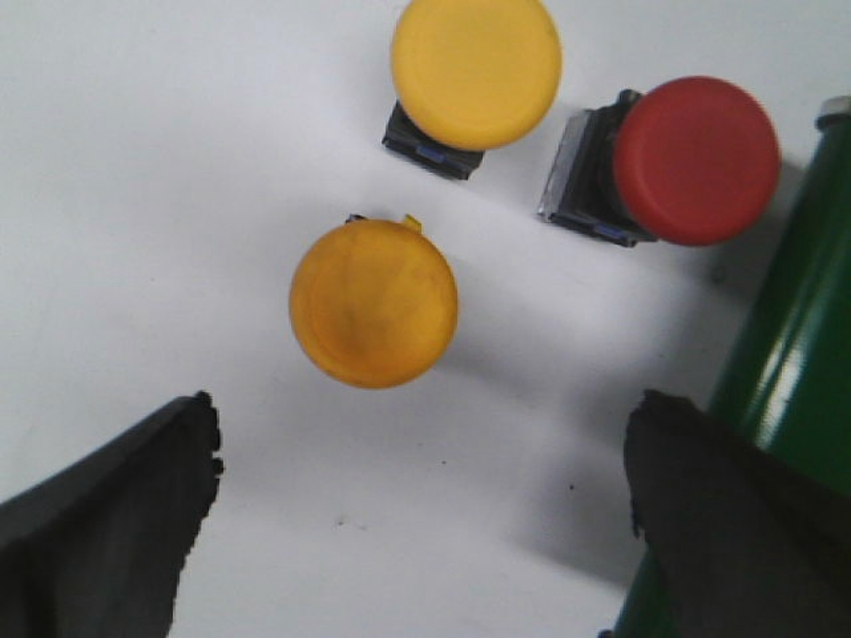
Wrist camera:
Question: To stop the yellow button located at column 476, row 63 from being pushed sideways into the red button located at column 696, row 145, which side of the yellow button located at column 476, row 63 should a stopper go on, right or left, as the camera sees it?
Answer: right

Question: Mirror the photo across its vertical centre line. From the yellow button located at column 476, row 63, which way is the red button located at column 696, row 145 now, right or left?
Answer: left

